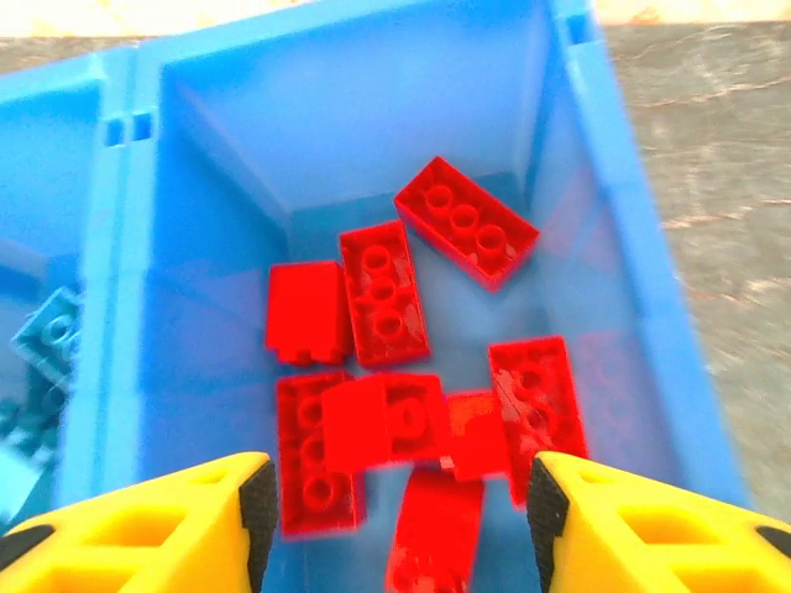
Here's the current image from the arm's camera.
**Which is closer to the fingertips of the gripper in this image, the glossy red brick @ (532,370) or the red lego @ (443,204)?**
glossy red brick

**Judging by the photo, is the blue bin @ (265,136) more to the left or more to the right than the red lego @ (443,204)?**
left

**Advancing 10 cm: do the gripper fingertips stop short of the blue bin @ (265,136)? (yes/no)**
yes

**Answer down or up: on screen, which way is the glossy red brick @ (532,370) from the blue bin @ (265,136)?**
down

